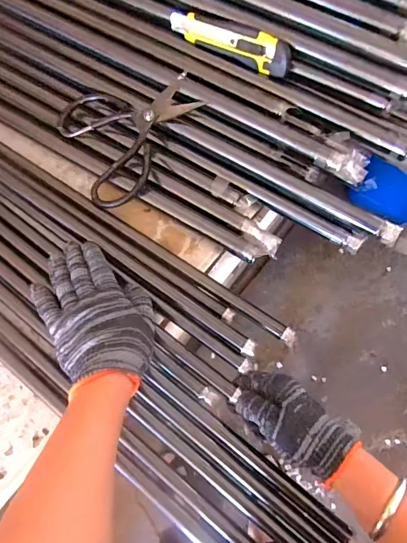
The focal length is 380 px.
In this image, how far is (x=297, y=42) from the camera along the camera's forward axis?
0.449m

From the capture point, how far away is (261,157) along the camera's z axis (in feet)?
1.525

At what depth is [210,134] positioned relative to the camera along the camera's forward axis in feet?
1.556

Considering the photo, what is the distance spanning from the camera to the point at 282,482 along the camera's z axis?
376 millimetres

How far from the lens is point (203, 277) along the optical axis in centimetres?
44.2

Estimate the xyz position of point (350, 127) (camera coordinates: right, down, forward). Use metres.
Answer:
(0.169, -0.166, 0.441)

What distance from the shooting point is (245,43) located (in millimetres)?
449

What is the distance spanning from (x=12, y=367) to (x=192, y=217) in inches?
10.42

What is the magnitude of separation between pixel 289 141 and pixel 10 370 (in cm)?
40.5

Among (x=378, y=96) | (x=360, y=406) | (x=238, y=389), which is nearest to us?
(x=238, y=389)

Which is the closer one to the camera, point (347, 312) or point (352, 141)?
point (352, 141)

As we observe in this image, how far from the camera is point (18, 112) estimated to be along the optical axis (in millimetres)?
521

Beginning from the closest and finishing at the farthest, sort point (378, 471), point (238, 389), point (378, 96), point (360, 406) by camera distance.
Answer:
point (378, 471) → point (238, 389) → point (378, 96) → point (360, 406)

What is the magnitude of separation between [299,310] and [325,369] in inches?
7.88

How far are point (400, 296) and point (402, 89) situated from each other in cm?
95.8

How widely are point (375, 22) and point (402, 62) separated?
55 millimetres

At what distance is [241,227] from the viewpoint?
447 mm

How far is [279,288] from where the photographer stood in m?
1.229

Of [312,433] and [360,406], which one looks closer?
[312,433]

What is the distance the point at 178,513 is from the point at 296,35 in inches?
21.10

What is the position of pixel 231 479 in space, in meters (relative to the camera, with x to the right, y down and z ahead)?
(0.028, 0.207, 0.381)

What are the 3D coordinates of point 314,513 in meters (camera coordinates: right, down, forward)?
(0.106, 0.231, 0.364)

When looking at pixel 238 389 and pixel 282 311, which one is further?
pixel 282 311
